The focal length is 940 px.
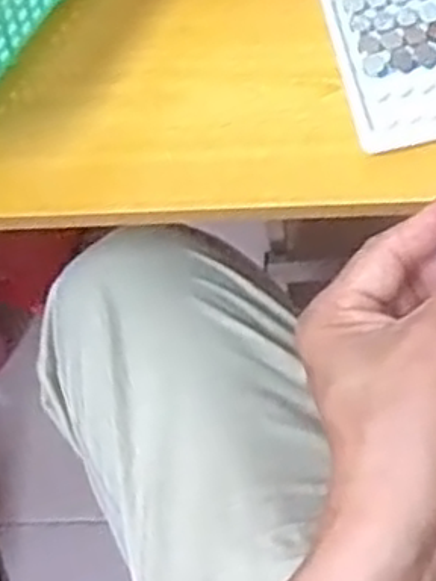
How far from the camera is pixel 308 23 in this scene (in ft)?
1.545

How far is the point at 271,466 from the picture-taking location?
0.468 meters

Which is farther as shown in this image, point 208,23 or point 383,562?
point 208,23

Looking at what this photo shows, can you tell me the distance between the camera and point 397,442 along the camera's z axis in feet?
1.058

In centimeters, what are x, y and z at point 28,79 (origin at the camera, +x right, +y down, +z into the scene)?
(-9.7, -10.9, 48.3)

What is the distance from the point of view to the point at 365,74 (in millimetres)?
450

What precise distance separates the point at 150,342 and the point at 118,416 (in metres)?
0.043

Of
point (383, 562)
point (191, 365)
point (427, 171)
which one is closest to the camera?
point (383, 562)

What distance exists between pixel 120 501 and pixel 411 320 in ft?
0.685

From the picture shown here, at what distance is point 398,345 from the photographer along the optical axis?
0.336 m

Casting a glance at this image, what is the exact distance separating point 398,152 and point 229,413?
0.160 metres

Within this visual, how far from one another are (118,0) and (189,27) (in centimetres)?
4.4

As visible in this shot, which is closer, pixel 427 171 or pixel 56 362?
pixel 427 171

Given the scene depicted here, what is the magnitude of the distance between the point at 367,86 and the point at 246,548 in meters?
0.227

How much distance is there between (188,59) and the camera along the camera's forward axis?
1.571 ft

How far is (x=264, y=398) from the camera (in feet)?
1.636

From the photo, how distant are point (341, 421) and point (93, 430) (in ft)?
0.693

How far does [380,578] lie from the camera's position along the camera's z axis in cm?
31.9

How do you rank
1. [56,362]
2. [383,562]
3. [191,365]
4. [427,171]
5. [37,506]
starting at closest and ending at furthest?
1. [383,562]
2. [427,171]
3. [191,365]
4. [56,362]
5. [37,506]

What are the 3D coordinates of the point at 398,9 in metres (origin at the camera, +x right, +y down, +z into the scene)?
(0.091, -0.141, 0.458)

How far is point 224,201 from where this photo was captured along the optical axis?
45.2 cm

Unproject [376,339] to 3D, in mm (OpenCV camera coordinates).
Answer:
(58, 18, 342)

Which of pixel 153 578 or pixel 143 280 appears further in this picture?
pixel 143 280
